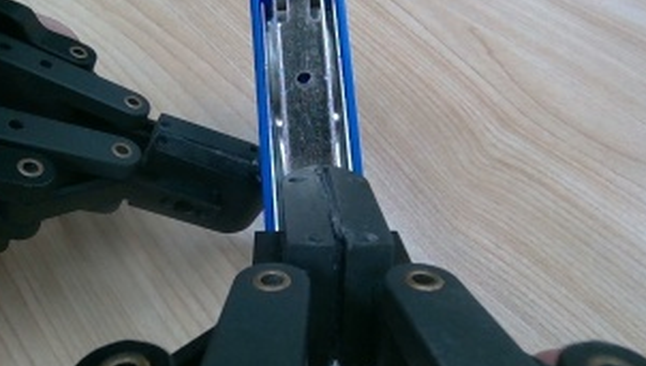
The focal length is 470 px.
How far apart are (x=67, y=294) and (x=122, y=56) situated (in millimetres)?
113

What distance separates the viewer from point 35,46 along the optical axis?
0.117 meters

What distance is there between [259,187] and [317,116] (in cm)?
2.3

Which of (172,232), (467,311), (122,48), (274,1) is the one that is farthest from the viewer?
(122,48)

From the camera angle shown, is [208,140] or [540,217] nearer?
[208,140]

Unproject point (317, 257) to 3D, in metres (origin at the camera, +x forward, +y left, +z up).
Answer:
(0.077, 0.001, -0.012)

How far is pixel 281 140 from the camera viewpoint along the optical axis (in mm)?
108

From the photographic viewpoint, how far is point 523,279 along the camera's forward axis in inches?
6.03

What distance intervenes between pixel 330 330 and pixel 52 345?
0.111 metres

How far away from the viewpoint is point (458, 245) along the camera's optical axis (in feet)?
0.523

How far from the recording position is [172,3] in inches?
8.97

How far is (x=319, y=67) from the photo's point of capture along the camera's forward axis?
0.109 metres

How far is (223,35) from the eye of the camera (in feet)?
0.704

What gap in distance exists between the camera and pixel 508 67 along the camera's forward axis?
200mm

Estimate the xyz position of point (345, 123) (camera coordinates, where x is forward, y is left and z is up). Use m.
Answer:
(0.107, -0.005, 0.014)

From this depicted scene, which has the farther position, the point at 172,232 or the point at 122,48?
the point at 122,48

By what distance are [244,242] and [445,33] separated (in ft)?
0.427

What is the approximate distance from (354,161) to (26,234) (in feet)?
0.252

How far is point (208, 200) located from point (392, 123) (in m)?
0.089

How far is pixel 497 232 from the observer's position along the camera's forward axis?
162 mm

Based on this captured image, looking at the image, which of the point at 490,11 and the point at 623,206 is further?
the point at 490,11

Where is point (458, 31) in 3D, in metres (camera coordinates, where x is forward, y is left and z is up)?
(0.212, -0.060, 0.068)

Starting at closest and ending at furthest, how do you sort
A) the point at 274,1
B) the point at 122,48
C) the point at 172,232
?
the point at 274,1 < the point at 172,232 < the point at 122,48
